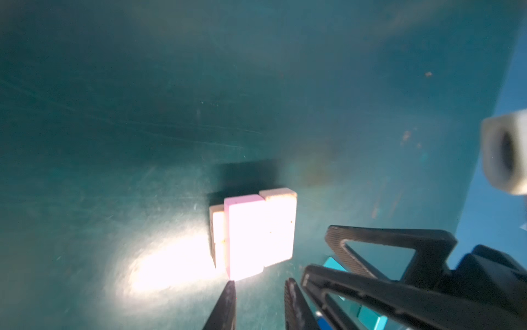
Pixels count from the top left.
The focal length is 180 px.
Input: my fingertips and the pale block at pixel (x=280, y=198), less than 7 inches apart?
Output: yes
